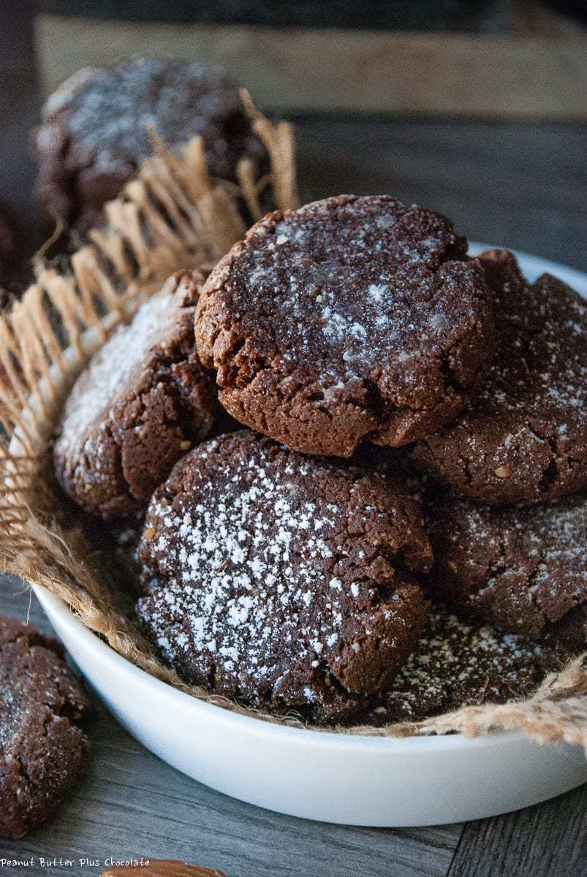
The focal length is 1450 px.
How wide does the hand have to open to take the round cookie at (346,324)? (Unit: centimeters) Reply in plain English.
Answer: The span of the round cookie at (346,324) from edge to edge is 5.9 centimeters.
At what distance from the camera does the round cookie at (346,324) appear? (Unit: centimeters) Reply in plain English.
Answer: The depth at the round cookie at (346,324) is 29.2 centimeters.
